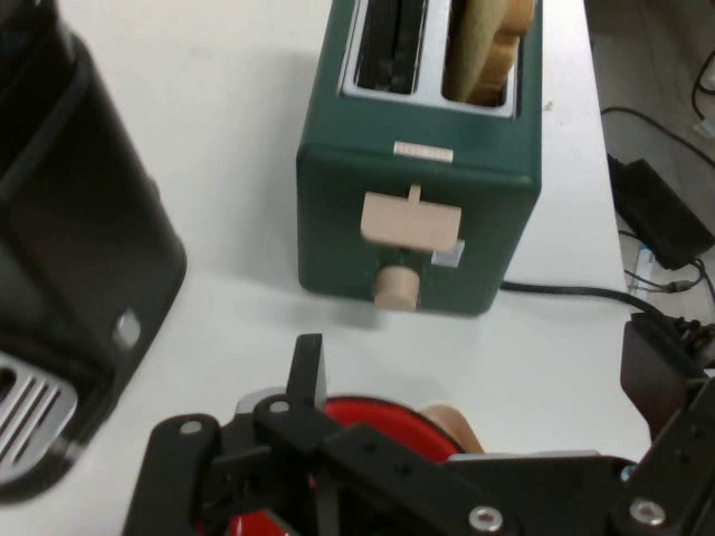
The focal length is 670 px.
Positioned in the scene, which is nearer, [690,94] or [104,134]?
[104,134]

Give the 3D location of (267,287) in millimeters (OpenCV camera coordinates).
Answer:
(-64, 14, 475)

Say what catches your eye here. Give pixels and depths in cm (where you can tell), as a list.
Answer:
- green toaster (425, 180): 34.2 cm
- bowl (380, 422)

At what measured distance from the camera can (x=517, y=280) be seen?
0.492m

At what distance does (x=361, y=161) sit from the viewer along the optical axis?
13.40 inches

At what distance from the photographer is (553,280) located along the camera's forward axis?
1.616 ft

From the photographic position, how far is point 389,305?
0.423 metres

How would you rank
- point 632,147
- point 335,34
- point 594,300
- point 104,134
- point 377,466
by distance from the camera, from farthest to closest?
1. point 632,147
2. point 594,300
3. point 335,34
4. point 104,134
5. point 377,466

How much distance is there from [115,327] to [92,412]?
5.5 cm

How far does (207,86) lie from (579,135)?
1.026 feet

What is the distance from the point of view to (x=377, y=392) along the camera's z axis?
440mm

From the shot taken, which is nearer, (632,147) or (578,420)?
(578,420)

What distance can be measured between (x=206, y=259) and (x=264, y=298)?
0.174 ft

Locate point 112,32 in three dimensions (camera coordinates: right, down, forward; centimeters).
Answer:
(-21.4, -20.5, 59.5)

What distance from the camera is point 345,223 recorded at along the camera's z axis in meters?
0.384

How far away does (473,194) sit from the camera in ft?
1.136

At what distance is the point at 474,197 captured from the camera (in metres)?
0.348

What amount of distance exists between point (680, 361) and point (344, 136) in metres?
0.223
